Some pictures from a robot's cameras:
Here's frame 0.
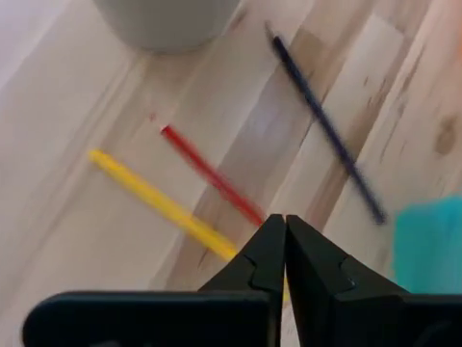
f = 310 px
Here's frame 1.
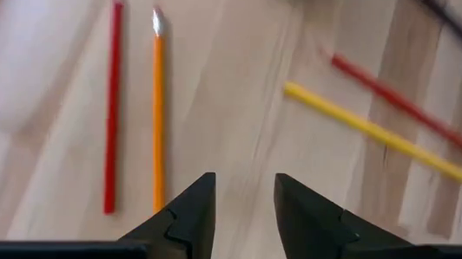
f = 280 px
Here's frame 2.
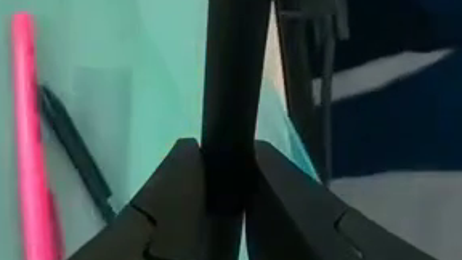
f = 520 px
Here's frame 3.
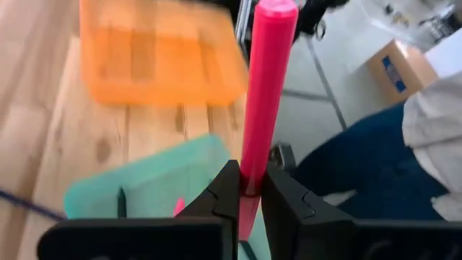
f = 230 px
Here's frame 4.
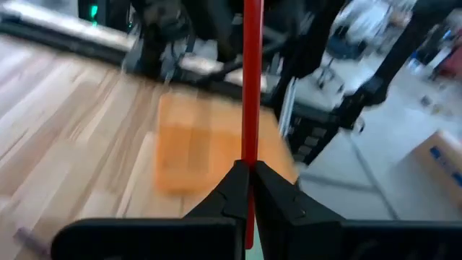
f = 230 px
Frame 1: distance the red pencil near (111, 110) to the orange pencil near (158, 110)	3.4 centimeters
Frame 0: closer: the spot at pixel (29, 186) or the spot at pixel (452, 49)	the spot at pixel (29, 186)
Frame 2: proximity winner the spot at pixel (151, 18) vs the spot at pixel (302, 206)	the spot at pixel (302, 206)
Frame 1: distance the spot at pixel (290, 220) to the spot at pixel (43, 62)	21.1 centimeters
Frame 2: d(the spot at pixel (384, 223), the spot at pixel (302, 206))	161.5 centimeters
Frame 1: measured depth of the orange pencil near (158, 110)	20.6 centimeters
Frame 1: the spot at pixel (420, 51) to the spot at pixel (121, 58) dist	24.6 centimeters
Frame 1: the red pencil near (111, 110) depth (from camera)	20.3 centimeters
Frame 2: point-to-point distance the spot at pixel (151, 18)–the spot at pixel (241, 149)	20.9 centimeters
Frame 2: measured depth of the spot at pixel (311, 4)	32.1 centimeters
